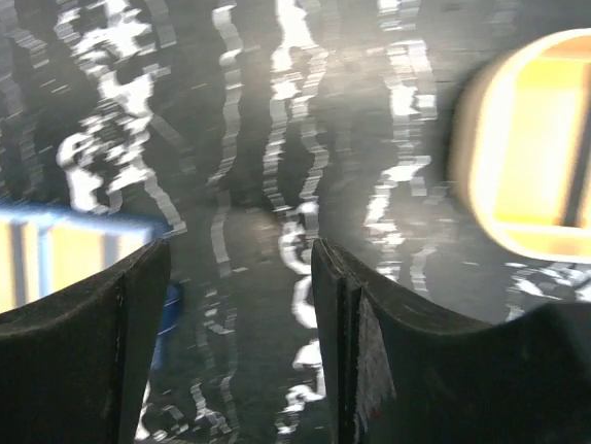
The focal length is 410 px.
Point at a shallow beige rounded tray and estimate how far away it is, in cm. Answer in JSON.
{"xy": [521, 116], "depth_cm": 21.2}
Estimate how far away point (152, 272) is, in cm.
12.5
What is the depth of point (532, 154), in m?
0.215
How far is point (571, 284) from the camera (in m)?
0.232
